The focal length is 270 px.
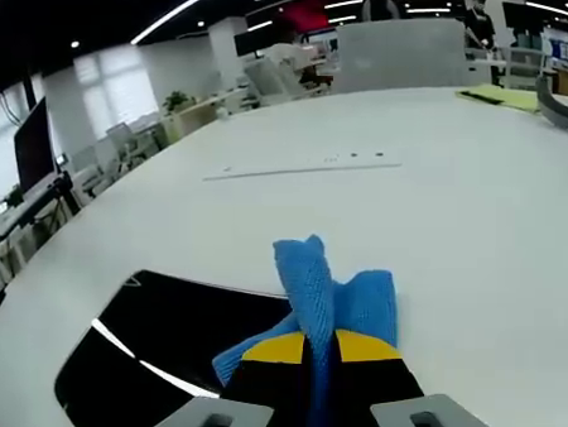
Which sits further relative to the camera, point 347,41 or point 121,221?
point 347,41

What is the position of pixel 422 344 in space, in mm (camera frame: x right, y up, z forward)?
(71, -69, 113)

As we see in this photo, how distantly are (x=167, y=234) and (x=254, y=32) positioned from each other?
3.62 meters

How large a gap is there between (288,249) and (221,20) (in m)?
6.11

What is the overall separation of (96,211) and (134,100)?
4.50 meters

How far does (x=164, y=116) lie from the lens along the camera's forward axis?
3433mm

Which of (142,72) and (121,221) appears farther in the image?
(142,72)

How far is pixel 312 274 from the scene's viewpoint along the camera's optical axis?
0.12m

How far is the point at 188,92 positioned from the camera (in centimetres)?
471.0

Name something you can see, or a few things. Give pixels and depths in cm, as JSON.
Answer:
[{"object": "blue cloth", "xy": [325, 289], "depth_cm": 11.7}]

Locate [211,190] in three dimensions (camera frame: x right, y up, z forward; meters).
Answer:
(-0.105, 0.033, 0.370)

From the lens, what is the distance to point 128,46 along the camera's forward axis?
3.50 m

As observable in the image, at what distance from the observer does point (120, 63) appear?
137.42 inches

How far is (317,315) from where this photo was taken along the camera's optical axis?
0.11m

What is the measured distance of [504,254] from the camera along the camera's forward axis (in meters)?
0.14

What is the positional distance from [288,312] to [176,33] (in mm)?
5934

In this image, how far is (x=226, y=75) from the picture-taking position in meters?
5.06

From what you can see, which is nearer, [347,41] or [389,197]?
[389,197]
